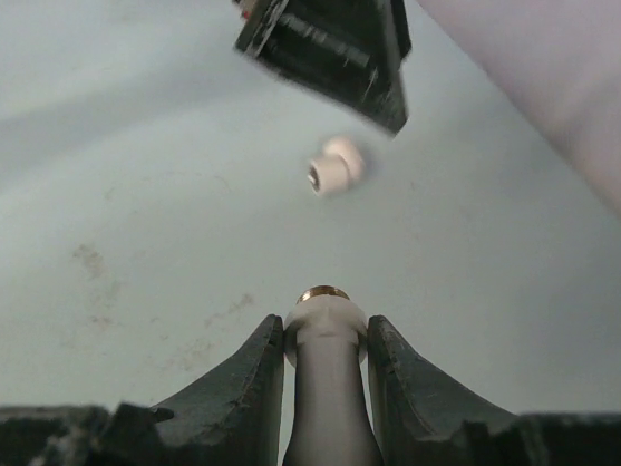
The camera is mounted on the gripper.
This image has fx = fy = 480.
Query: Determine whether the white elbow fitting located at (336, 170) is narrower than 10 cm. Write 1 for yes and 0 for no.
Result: 1
